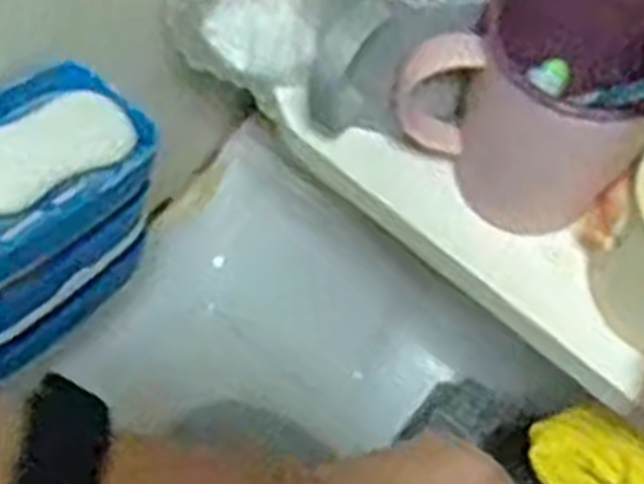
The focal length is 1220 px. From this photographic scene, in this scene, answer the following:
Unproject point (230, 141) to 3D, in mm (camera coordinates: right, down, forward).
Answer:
(-62, -67, 815)

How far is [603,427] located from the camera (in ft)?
2.049

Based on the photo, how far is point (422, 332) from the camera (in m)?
0.802

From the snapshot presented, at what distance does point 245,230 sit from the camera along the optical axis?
2.659 feet

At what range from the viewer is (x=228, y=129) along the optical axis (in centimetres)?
81.5

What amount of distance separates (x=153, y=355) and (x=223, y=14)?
0.996 ft

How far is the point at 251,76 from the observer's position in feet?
1.935

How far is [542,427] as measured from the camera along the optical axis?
628mm

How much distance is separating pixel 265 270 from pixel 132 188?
24.0 cm

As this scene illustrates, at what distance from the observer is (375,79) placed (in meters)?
0.572

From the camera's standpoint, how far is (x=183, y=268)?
812 mm

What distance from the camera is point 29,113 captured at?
56.7cm

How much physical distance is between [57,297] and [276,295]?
0.241m

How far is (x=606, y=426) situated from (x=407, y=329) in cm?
19.9

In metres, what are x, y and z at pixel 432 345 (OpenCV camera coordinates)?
(0.069, 0.067, 0.803)

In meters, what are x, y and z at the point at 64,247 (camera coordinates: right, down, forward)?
(-0.122, 0.002, 0.568)
